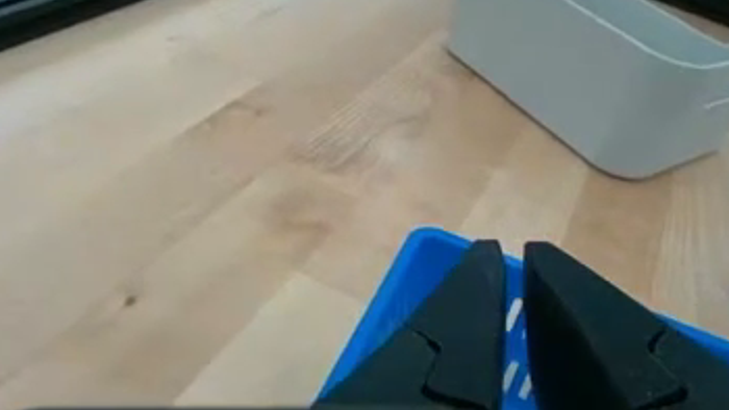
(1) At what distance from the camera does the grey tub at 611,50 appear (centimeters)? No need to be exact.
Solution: About 37 centimeters from the camera.
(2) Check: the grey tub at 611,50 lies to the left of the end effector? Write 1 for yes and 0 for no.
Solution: 0
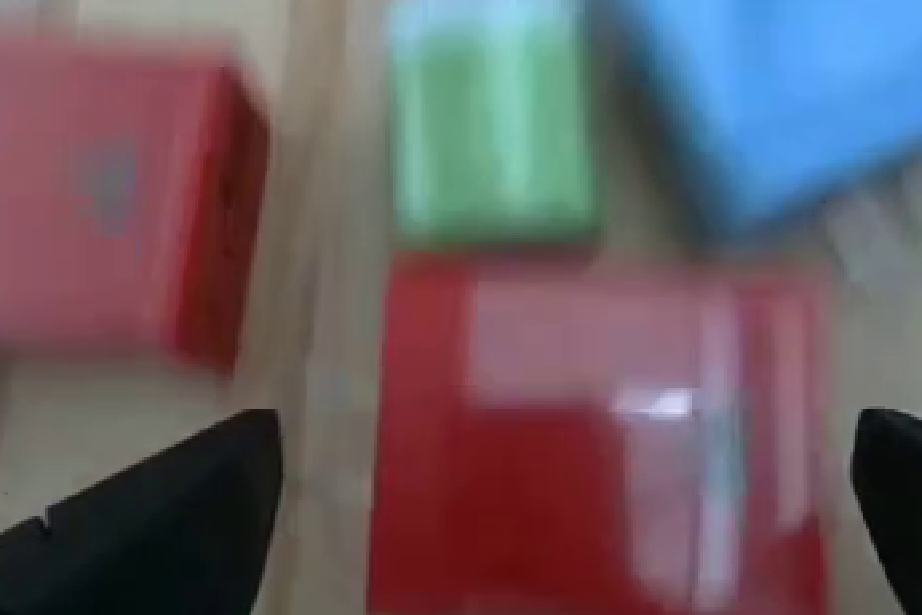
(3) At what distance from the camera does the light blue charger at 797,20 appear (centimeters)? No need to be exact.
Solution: About 11 centimeters from the camera.
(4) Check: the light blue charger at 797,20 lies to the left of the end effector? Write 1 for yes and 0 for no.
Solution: 0
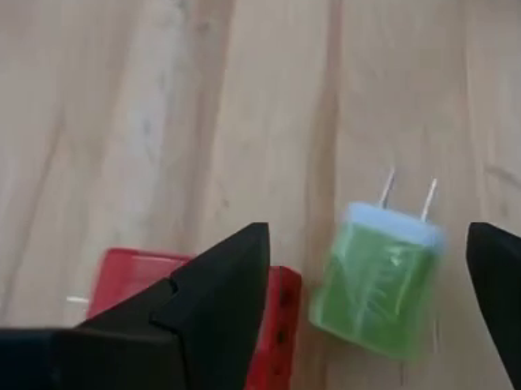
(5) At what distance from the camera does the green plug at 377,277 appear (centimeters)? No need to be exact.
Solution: About 11 centimeters from the camera.
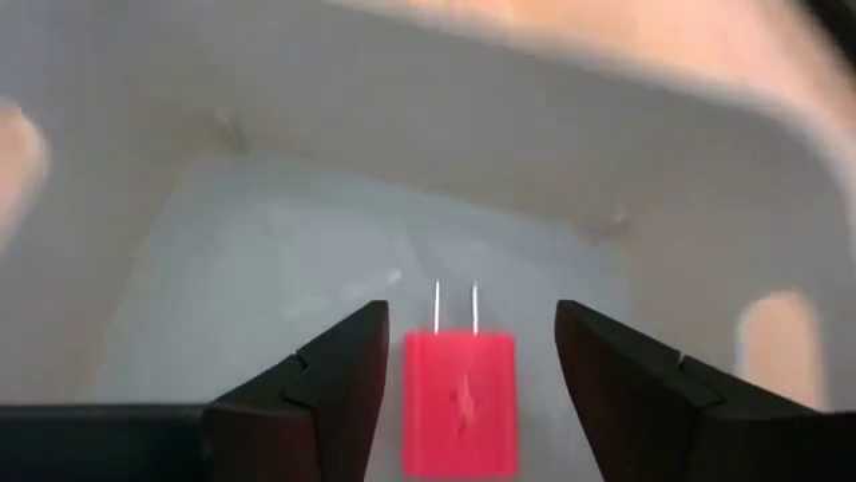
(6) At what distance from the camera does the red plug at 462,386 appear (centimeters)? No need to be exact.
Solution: About 11 centimeters from the camera.
